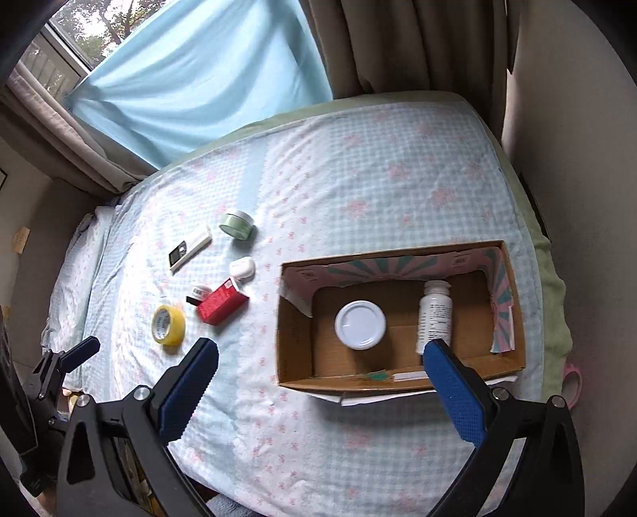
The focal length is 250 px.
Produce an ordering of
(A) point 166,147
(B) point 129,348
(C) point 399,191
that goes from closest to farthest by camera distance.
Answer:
(C) point 399,191 → (B) point 129,348 → (A) point 166,147

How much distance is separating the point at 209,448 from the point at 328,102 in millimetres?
960

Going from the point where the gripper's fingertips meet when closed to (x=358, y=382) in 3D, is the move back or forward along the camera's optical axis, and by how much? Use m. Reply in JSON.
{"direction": "forward", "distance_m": 0.148}

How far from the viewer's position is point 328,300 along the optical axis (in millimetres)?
406

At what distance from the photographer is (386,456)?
28.2 centimetres

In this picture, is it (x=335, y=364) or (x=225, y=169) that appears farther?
(x=225, y=169)

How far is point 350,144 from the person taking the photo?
0.519 metres

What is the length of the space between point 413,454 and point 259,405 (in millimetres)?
277

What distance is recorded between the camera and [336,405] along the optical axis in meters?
0.346

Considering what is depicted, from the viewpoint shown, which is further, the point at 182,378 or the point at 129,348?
the point at 129,348

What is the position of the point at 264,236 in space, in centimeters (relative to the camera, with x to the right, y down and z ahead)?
(-11.6, -7.5, 50.9)

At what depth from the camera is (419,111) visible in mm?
484

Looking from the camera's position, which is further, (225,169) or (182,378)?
(225,169)

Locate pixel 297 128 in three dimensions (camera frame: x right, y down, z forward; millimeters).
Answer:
(-57, -397, 590)

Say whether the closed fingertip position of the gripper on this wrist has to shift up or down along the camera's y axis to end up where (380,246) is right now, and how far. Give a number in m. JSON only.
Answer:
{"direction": "up", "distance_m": 0.081}

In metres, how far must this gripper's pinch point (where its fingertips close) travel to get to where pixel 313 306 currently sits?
0.284

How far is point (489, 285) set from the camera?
30.7cm

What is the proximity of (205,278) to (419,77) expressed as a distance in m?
0.840

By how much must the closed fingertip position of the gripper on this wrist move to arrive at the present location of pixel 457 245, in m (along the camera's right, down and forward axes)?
(0.174, -0.070, 0.144)

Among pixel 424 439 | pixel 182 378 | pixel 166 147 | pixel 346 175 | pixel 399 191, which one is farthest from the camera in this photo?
pixel 166 147

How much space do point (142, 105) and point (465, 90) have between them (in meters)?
1.306

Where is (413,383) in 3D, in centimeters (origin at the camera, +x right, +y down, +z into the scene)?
(11.0, 13.0, 24.9)

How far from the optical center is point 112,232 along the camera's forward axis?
830 mm

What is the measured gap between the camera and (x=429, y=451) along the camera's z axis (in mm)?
263

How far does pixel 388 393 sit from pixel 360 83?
80.5 cm

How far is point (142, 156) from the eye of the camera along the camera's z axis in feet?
3.299

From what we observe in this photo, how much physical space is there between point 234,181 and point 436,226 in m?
0.516
